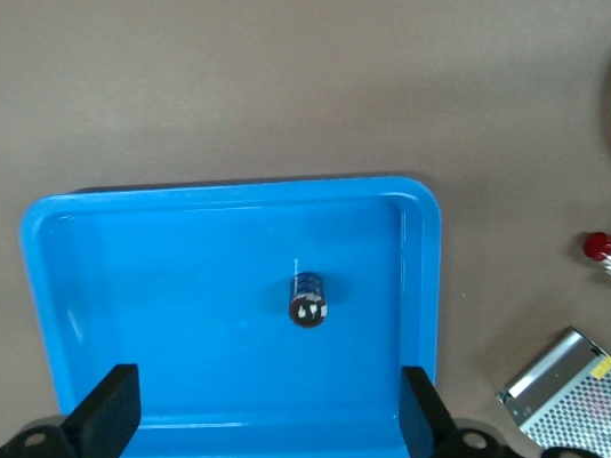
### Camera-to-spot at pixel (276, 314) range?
0.393 meters

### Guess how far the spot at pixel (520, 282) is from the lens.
0.391 meters

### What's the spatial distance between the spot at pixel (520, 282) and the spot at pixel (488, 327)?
0.049 meters

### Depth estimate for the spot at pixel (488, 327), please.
0.402 meters

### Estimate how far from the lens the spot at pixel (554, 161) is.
0.362 meters

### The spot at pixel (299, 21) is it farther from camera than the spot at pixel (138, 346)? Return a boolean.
false

